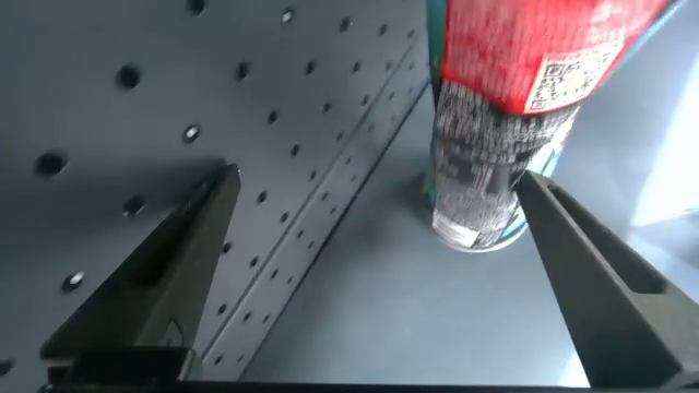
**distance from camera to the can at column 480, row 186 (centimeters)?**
13.1cm.

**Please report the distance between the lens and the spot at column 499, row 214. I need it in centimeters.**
14.6cm.

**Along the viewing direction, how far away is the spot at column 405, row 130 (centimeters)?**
25.6cm.

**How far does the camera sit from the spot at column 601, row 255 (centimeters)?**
8.6cm.

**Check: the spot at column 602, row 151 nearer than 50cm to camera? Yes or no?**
Yes.

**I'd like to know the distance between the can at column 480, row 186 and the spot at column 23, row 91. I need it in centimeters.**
12.7cm.

